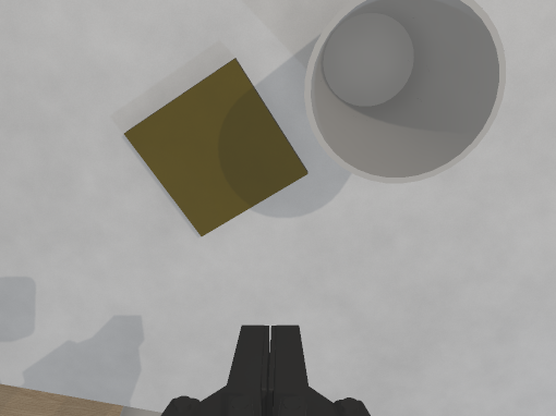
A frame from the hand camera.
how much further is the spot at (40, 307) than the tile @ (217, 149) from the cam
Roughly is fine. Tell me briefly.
Depth difference is 6 centimeters.
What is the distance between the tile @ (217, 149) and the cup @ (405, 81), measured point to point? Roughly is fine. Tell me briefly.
Roughly 13 centimeters in a straight line.
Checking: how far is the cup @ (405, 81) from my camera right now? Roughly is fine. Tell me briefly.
Maybe 35 centimeters.
